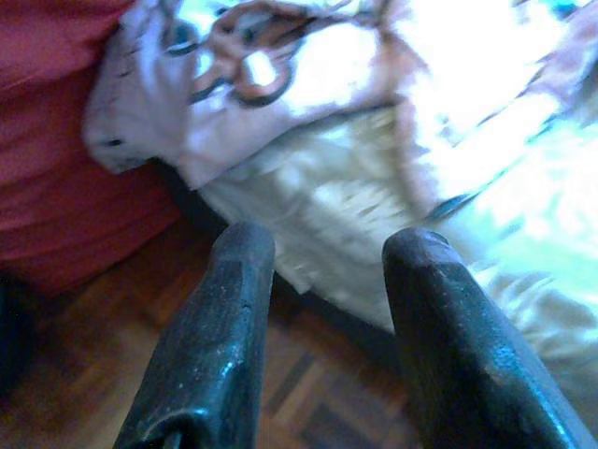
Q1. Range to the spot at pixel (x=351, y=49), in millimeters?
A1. 403 millimeters.

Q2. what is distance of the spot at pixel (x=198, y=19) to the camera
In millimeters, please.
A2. 435 millimeters.

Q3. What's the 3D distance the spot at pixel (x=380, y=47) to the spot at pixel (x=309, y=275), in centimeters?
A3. 31.2 centimeters.

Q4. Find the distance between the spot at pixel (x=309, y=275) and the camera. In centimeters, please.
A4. 55.3 centimeters.

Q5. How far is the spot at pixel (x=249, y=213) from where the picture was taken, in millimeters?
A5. 533 millimeters.

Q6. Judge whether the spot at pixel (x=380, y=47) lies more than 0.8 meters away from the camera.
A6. Nope.

